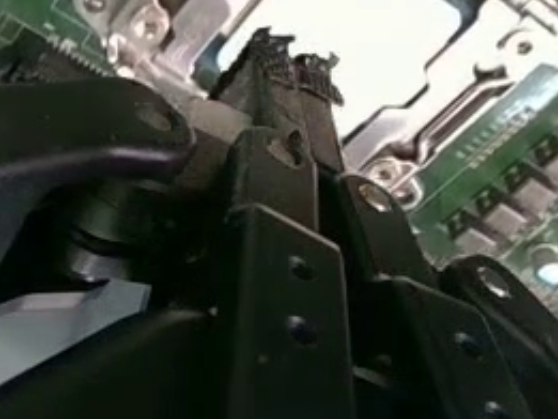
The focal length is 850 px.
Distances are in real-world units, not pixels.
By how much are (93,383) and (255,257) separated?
24 mm

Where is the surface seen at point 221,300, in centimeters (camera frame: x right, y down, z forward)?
(-0.6, 0.9, 8.8)

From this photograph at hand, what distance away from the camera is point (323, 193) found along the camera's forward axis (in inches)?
5.00

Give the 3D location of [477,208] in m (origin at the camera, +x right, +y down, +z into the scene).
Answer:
(0.051, -0.001, 0.224)

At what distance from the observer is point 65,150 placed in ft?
0.31

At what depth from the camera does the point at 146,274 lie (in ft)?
0.37

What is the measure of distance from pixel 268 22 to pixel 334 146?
0.06 metres

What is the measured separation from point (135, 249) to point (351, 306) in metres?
0.03

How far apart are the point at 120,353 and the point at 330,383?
0.02 metres

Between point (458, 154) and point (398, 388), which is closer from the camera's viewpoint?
point (398, 388)

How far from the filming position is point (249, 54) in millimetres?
150

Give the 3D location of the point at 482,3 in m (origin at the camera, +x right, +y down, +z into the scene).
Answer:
(0.043, -0.044, 0.182)

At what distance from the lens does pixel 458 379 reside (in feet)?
0.29

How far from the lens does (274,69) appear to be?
0.479 feet

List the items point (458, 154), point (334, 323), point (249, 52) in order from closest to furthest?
1. point (334, 323)
2. point (249, 52)
3. point (458, 154)

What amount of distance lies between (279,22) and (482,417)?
116mm

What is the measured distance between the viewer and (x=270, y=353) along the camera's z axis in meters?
0.08

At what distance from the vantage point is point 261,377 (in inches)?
2.97

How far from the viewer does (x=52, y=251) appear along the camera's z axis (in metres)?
0.10

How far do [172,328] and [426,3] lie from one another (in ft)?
0.39

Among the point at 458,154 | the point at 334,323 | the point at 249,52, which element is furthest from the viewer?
the point at 458,154
